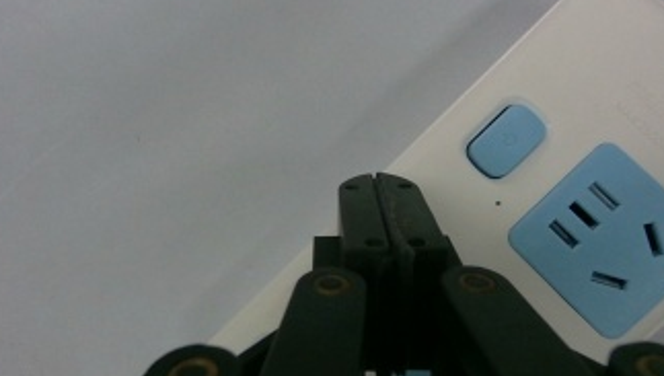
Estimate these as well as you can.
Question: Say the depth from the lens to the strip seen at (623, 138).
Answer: 103mm.

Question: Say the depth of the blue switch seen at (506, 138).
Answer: 106mm.

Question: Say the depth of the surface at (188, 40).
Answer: 156mm.

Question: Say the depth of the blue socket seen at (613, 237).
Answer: 102mm.

